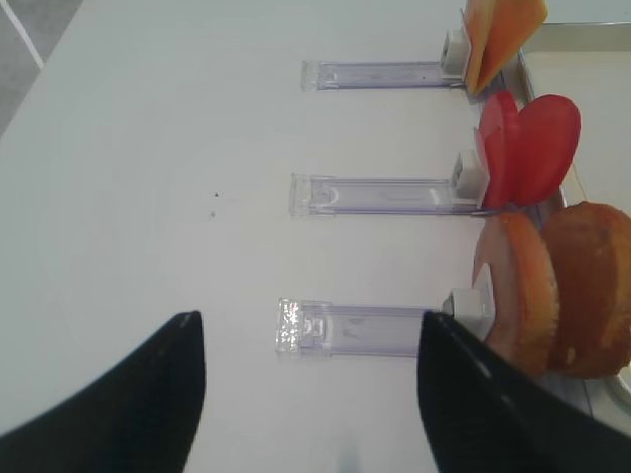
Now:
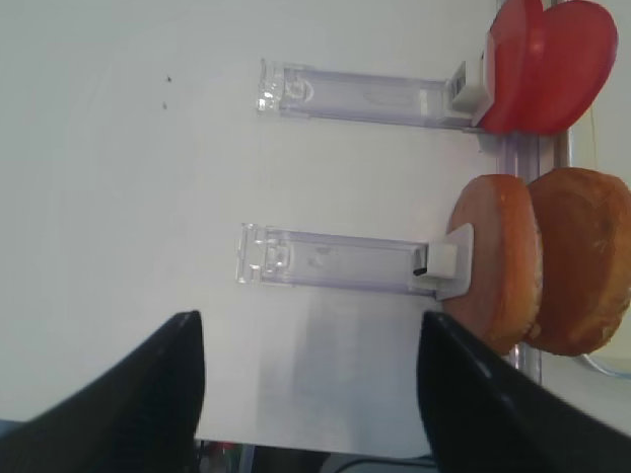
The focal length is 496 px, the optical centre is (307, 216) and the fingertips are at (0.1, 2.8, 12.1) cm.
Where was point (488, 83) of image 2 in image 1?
[481, 163]
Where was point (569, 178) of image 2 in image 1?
[566, 215]
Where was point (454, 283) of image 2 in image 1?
[482, 323]
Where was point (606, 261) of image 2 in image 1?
[612, 263]
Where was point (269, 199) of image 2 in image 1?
[303, 278]
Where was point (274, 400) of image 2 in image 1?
[313, 470]
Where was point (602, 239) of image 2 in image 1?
[603, 245]
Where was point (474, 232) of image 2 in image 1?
[490, 270]
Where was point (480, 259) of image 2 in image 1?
[499, 292]
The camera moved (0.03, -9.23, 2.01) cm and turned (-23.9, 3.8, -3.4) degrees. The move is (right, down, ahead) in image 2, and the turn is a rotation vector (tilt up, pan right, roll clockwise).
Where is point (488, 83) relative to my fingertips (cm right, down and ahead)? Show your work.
Match in image 1: (481, 163)
Lens distortion: small
With the camera's turn undone = (481, 163) rotated by (23.9, -3.8, 3.4) degrees = (476, -55)
Parallax in y = -55 - 83 = -138 px
Pixels from centre = -55 - 216 = -271 px
Depth = (focal length * move down - pixels from centre * move ahead) / parallax = (496 * (-9.23) - (-271) * 2.01) / (-138) = (-4578.08 - (-544.71)) / (-138) = -4033.37 / (-138) = 29.2 cm
Right of the camera = (x - centre x) * depth / focal length = (488 - 307) * 29.2 / 496 = 10.7 cm
Down from the camera = (y - centre y) * depth / focal length = (83 - 216) * 29.2 / 496 = -7.8 cm
Offset = (right, down, depth) - fingertips = (10.7, -7.8, 29.2) - (0.1, 2.8, 12.1) = (10.6, -10.6, 17.1) cm
If I closed now, would that point be between the fingertips? no
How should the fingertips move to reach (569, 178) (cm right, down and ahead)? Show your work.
Match in image 1: (566, 215)
Lens distortion: small
With the camera's turn undone = (566, 215) rotated by (23.9, -3.8, 3.4) degrees = (551, 15)
Parallax in y = 15 - 178 = -163 px
Pixels from centre = 15 - 216 = -201 px
Depth = (focal length * move down - pixels from centre * move ahead) / parallax = (496 * (-9.23) - (-201) * 2.01) / (-163) = (-4578.08 - (-404.01)) / (-163) = -4174.07 / (-163) = 25.6 cm
Right of the camera = (x - centre x) * depth / focal length = (569 - 307) * 25.6 / 496 = 13.5 cm
Down from the camera = (y - centre y) * depth / focal length = (178 - 216) * 25.6 / 496 = -2.0 cm
Offset = (right, down, depth) - fingertips = (13.5, -2.0, 25.6) - (0.1, 2.8, 12.1) = (13.4, -4.8, 13.5) cm
If I closed now, would that point be between the fingertips? no
